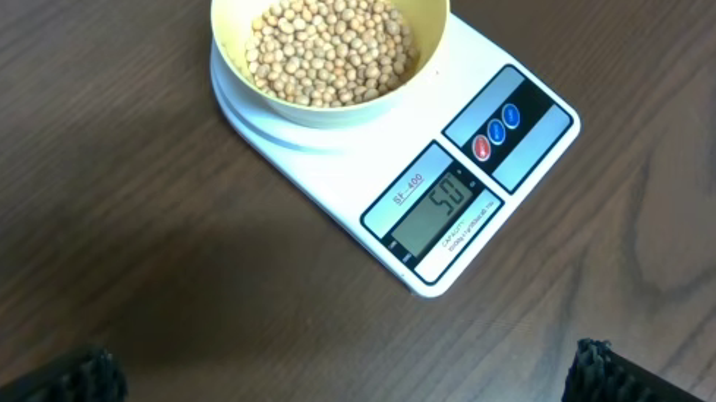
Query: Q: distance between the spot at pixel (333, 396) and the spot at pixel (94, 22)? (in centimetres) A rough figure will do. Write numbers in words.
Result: Thirty centimetres.
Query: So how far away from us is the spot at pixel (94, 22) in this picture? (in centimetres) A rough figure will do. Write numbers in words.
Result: Thirty-three centimetres.
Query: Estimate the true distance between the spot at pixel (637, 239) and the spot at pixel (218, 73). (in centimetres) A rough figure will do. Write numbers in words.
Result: Twenty-six centimetres.
